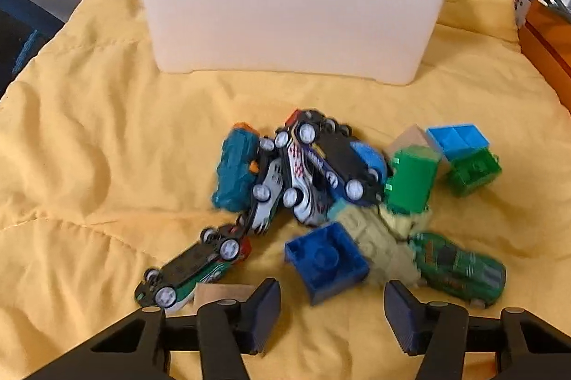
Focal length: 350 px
Cutting the photo along a vertical line between the pale ribbed block at pixel (380, 246) and the upside-down black car at pixel (192, 275), which half, left or right, would the pale ribbed block at pixel (380, 246) end up in?
Right.
If the pale ribbed block at pixel (380, 246) were pushed a little toward the left edge of the frame, would it get farther from the centre?
No.
Moving the shiny green toy car at pixel (459, 267) which way, right or left, would make it less off-centre in the picture?
Left.
If the dark blue square brick at pixel (327, 263) and the upside-down black car at pixel (192, 275) were packed into a tray keeping their left-to-right order from the photo, which end would the upside-down black car at pixel (192, 275) go in, right or left?
Left.
Which half of the photo, left or right, would you crop off to get rid of the shiny green toy car at pixel (459, 267)?
Right.
